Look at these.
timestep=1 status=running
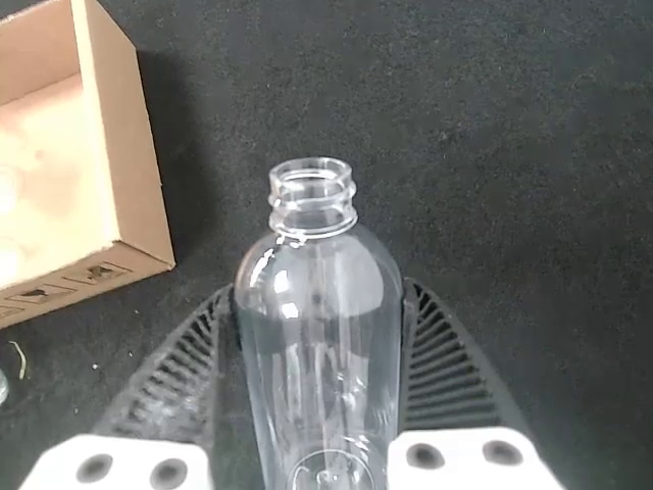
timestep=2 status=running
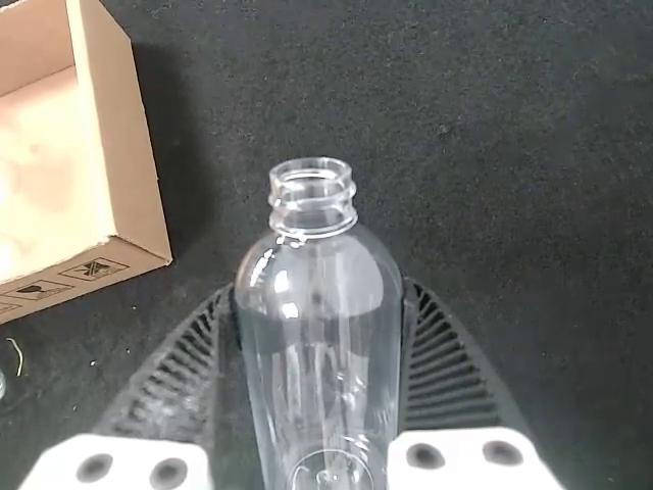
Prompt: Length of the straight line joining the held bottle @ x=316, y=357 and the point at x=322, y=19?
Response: 216 millimetres.

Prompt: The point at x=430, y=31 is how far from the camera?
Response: 251 millimetres.

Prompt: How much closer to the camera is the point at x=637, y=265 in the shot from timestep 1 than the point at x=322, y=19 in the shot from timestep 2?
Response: 66 millimetres.

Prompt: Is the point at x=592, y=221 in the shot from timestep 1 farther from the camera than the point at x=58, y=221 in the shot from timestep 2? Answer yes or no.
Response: No.

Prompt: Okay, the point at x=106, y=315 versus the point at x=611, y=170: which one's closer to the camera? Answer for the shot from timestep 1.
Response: The point at x=611, y=170.

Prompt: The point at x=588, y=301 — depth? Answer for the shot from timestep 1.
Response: 201 millimetres.

